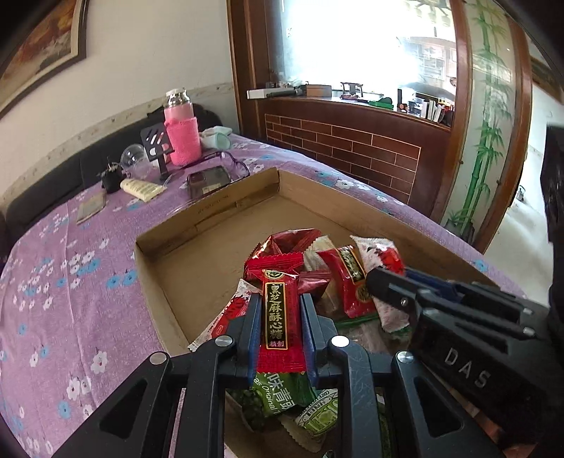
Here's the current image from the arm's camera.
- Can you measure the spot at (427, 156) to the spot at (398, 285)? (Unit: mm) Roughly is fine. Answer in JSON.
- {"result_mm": 777}
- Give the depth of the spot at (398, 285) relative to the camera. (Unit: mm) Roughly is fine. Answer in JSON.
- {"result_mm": 111}
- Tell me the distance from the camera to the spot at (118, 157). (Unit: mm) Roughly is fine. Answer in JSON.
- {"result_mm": 1033}
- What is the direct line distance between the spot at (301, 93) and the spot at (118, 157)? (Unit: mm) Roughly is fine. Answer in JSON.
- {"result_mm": 1222}
